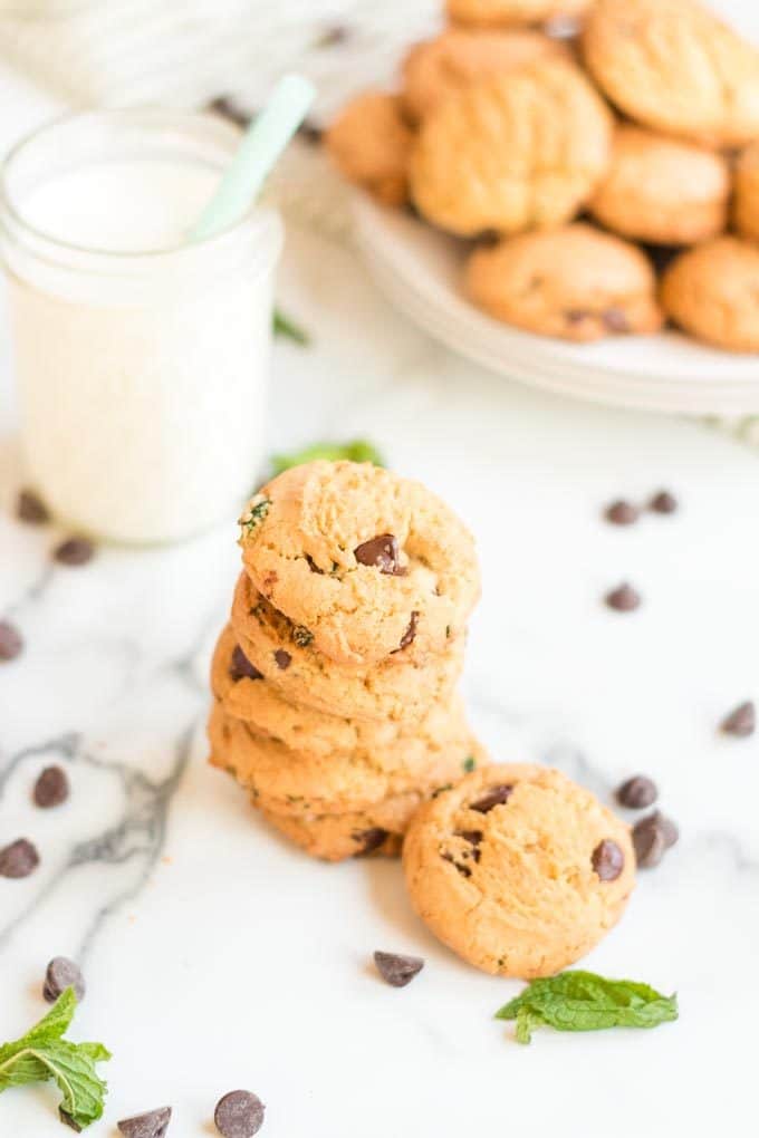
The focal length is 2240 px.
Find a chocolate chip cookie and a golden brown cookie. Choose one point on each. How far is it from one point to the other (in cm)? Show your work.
Chocolate chip cookie: pixel (361, 561), depth ≈ 46.4 cm
Golden brown cookie: pixel (338, 770), depth ≈ 49.1 cm
Difference across the image ≈ 4.6 cm
Depth difference = 49.1 − 46.4 = 2.7 cm
Straight-line distance = √(difference across the image² + depth difference²) = √(4.6² + 2.7²) = 5.3 cm
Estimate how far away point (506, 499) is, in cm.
60.6
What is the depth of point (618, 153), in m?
0.593
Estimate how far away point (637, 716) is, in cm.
54.9
